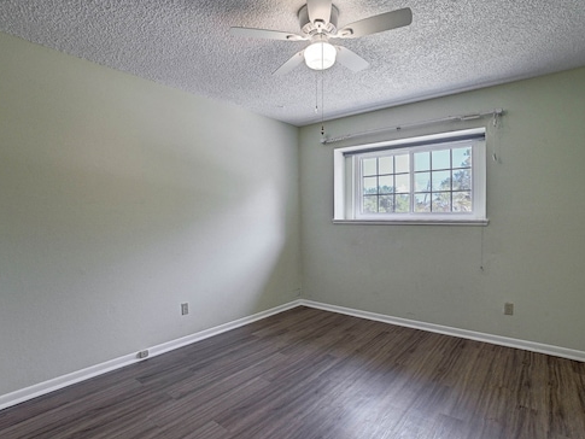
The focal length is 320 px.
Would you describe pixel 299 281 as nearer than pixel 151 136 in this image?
No

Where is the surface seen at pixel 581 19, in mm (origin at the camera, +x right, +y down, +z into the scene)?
(1795, -1235, 1950)

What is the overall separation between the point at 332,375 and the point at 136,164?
2.39 metres

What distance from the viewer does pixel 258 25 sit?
6.75 feet

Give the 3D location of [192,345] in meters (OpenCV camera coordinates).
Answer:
(-0.96, 1.21, 3.08)

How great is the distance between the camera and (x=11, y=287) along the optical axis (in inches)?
84.6

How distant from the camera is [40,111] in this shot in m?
2.28

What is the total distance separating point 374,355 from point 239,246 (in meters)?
1.81

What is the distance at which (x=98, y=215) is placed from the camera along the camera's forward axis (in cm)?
256

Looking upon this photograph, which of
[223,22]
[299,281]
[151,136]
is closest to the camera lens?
[223,22]

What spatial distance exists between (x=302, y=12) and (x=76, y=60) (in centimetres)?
178

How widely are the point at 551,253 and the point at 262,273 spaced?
9.50 ft

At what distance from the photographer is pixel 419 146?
3.60 metres

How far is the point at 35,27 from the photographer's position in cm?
207

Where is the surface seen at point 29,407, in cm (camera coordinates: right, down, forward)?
(-172, 123, 212)

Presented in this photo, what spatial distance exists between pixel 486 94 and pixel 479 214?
1156 mm

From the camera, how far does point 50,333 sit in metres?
2.30

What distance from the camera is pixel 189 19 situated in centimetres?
198

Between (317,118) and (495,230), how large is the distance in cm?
239

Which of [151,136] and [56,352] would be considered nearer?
[56,352]

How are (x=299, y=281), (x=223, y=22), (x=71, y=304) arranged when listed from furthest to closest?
(x=299, y=281)
(x=71, y=304)
(x=223, y=22)

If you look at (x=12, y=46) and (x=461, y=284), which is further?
(x=461, y=284)

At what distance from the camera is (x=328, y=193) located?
4166 millimetres
